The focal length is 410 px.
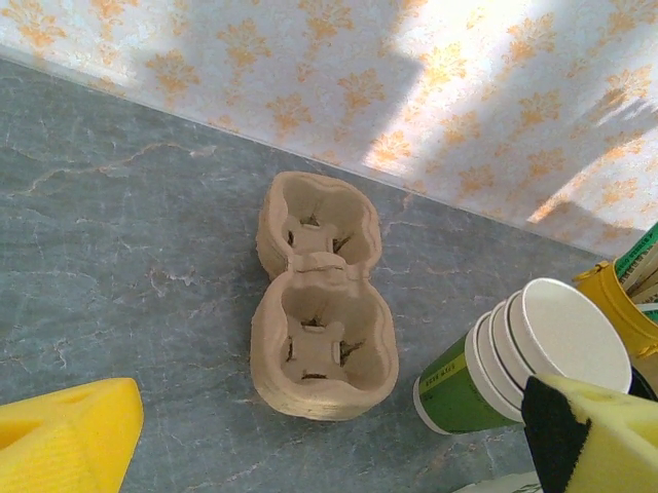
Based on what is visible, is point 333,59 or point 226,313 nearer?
point 226,313

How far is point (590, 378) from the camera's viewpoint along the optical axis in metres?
0.268

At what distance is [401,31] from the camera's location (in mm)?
430

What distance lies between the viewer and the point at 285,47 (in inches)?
17.52

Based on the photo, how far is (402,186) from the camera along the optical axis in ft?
1.941

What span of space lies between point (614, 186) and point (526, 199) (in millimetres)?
122

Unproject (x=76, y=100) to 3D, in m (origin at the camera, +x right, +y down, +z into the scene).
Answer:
(-0.270, -0.161, 0.437)

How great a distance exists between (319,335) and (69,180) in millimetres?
276

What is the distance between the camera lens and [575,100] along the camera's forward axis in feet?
1.601

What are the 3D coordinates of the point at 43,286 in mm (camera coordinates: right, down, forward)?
(-221, 30, 316)

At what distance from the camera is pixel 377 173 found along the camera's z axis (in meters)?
0.571

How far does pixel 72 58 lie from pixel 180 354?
1.214ft

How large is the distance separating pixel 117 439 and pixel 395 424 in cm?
31.8

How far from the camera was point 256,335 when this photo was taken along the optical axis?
0.293m

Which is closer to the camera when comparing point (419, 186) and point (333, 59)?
point (333, 59)

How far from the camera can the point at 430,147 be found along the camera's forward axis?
546 mm

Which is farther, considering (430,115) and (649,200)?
(649,200)

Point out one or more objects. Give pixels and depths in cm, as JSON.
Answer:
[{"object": "brown pulp cup carrier", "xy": [321, 298], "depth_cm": 32.8}]
